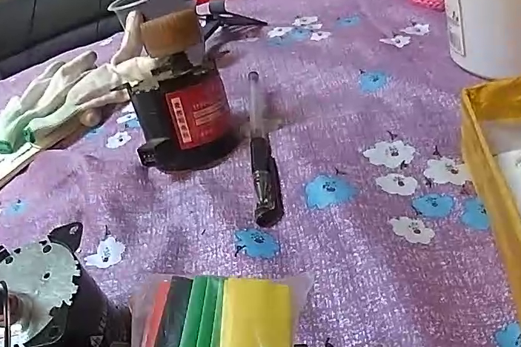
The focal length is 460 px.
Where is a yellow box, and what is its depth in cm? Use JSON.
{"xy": [489, 98], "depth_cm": 18.5}
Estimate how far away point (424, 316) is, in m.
0.158
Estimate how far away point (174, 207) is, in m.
0.261
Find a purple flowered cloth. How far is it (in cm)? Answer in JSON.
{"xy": [410, 325], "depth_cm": 15.7}
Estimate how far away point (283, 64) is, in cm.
35.6
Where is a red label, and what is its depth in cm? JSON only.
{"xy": [201, 114], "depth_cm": 25.8}
